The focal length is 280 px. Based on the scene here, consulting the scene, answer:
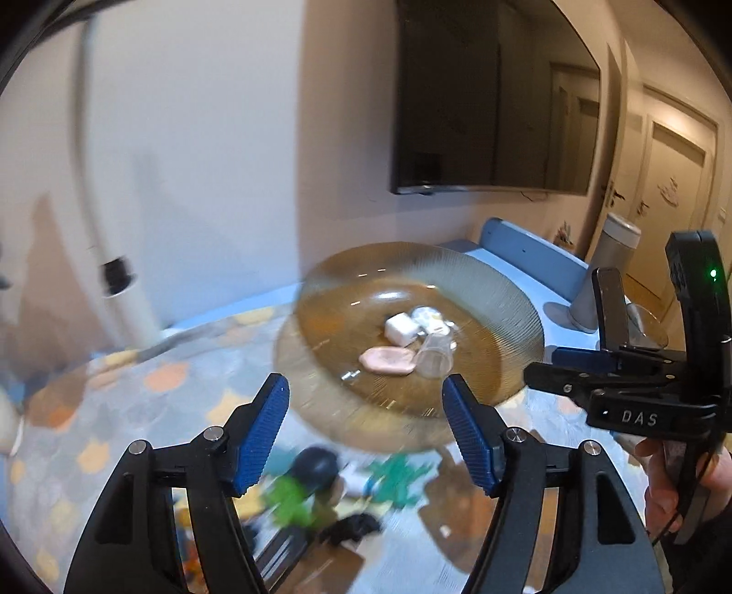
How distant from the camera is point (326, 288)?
327 millimetres

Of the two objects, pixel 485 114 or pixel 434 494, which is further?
pixel 485 114

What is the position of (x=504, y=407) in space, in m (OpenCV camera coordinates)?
(0.151, 0.108, 0.258)

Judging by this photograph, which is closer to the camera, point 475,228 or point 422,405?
point 422,405

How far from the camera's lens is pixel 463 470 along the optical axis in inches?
8.14

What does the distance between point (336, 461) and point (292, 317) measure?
20.2 centimetres

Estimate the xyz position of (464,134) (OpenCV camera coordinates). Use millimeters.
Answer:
(142, -240, 324)

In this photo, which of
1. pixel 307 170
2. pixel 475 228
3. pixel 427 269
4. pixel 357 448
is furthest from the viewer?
pixel 475 228

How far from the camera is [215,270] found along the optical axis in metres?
0.351

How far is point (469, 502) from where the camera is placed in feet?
0.597

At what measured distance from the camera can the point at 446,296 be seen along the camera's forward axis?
39.7cm

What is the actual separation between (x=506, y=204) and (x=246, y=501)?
81.8 cm

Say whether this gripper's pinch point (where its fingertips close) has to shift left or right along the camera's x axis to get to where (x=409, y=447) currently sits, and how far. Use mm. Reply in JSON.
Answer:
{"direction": "right", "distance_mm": 42}

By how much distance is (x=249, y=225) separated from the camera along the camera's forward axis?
1.143 ft

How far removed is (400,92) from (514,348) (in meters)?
0.327

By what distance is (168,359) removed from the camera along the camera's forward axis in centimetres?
26.1

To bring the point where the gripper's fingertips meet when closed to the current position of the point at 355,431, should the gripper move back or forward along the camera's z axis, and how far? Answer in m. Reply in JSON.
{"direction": "forward", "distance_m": 0.110}

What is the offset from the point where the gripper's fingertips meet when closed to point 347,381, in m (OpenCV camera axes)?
(-0.015, 0.043, 0.151)

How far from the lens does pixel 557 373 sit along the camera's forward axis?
0.139m

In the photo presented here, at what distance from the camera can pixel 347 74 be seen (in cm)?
28.8

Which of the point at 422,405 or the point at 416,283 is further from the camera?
the point at 416,283

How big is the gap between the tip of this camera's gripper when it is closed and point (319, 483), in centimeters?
11.3

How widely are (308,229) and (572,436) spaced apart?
1.451 feet

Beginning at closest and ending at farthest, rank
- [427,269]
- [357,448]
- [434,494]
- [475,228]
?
1. [434,494]
2. [357,448]
3. [427,269]
4. [475,228]

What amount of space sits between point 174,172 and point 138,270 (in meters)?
0.134

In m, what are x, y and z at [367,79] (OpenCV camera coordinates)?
(0.006, -0.322, 0.305)

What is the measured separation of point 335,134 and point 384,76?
0.125 m
